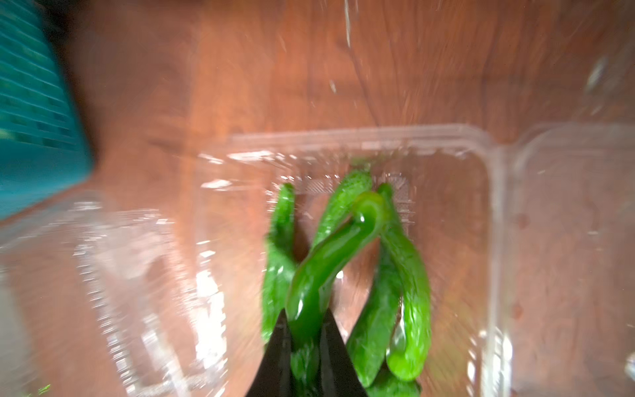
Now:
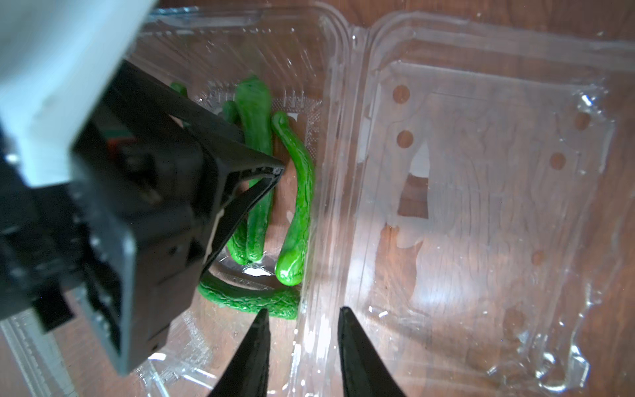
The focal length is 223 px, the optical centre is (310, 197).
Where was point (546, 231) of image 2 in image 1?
[475, 311]
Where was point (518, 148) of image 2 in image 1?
[468, 243]
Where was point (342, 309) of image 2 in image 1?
moved
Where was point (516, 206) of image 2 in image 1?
[457, 288]
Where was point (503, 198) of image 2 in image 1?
[449, 279]
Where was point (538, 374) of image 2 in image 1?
out of view
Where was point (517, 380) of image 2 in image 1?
out of view
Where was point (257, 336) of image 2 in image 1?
on the gripper
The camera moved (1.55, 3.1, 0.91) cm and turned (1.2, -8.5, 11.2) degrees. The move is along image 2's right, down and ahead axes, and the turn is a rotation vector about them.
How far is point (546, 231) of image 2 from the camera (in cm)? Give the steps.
In image 1: (475, 311)
Lens distortion: small, but non-square pixels can throw off triangulation
Estimated depth ≈ 11.3 cm
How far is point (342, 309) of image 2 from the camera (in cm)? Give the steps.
In image 1: it moved, so can't triangulate
Estimated depth ≈ 9.4 cm
